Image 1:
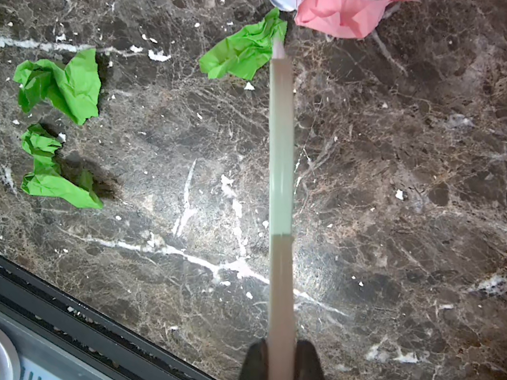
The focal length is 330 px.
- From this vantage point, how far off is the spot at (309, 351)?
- I'd estimate 0.083m.
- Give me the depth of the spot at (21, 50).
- Depth: 0.324m.
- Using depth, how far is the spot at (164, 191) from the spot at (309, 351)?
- Just about 0.251m.
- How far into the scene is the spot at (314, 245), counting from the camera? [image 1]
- Looks like 0.284m.
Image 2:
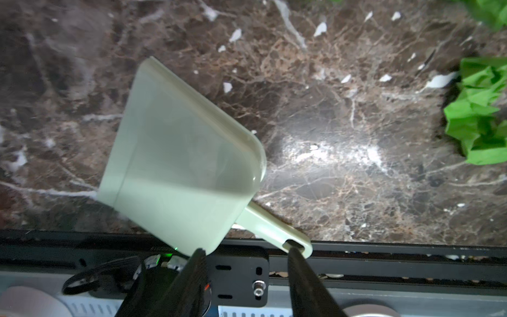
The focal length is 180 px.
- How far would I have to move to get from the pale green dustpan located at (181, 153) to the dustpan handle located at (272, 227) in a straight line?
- 0.096m or so.
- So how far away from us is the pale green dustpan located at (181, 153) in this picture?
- Looks like 0.133m.
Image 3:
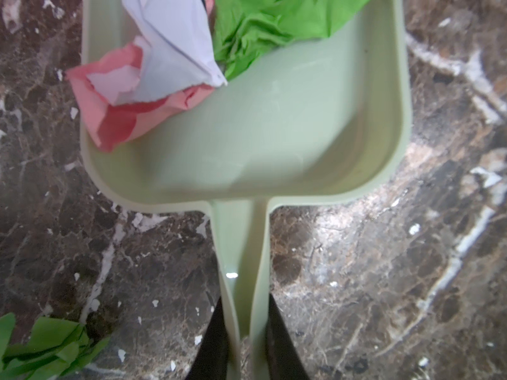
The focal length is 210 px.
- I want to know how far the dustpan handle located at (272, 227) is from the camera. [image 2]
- Roughly 0.165m from the viewpoint.
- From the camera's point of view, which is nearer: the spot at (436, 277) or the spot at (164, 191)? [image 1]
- The spot at (436, 277) is in front.
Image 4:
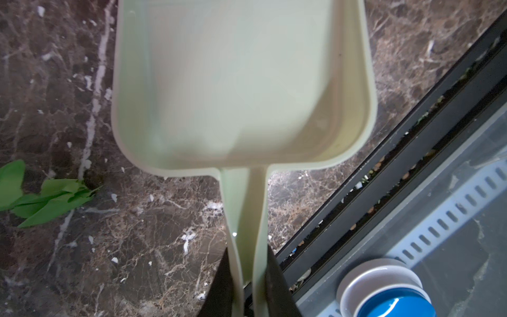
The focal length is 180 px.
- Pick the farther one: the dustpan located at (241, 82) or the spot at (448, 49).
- The spot at (448, 49) is farther.
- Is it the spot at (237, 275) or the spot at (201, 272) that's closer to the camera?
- The spot at (237, 275), by the look of it.
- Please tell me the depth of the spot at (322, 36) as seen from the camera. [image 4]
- 0.097m.
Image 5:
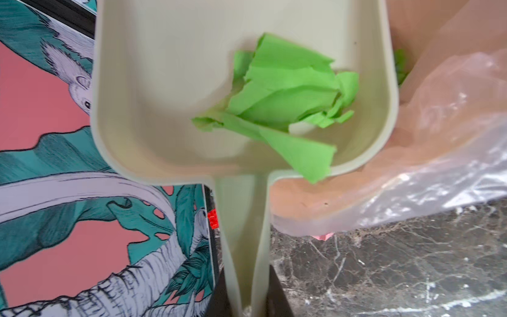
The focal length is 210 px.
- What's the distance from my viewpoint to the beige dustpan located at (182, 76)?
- I'd say 0.106m.
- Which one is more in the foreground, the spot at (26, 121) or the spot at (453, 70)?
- The spot at (453, 70) sits closer.
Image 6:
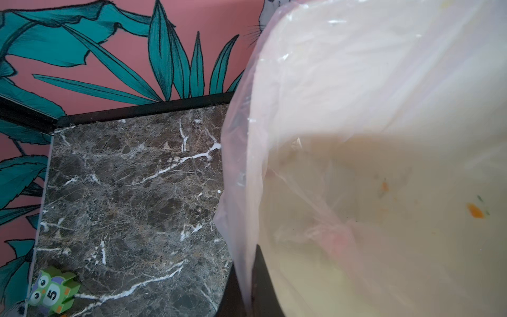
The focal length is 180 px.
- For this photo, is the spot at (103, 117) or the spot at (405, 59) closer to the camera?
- Should be the spot at (405, 59).
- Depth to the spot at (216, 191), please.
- Maybe 0.343m.
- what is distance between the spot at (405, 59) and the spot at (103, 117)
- It's about 0.537m.
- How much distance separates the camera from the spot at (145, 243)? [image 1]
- Around 0.327m.
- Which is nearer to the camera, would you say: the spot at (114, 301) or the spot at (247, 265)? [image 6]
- Going with the spot at (247, 265).
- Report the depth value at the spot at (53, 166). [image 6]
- The depth is 0.374m.
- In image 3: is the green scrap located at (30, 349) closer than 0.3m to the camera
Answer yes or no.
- yes
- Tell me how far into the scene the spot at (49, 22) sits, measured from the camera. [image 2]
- It's roughly 0.115m from the lens.
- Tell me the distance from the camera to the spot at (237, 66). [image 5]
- 0.105m from the camera.
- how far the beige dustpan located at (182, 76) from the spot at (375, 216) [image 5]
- My estimate is 0.115m.
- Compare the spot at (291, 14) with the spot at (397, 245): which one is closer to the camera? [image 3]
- The spot at (291, 14) is in front.
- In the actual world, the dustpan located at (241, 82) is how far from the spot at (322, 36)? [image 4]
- Just about 0.050m.
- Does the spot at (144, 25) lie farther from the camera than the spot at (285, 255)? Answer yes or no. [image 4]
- no
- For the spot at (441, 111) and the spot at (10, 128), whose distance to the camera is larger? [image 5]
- The spot at (10, 128) sits farther back.
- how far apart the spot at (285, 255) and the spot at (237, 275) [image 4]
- Close to 0.142m.
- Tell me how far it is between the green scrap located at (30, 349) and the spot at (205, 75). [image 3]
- About 0.175m apart.
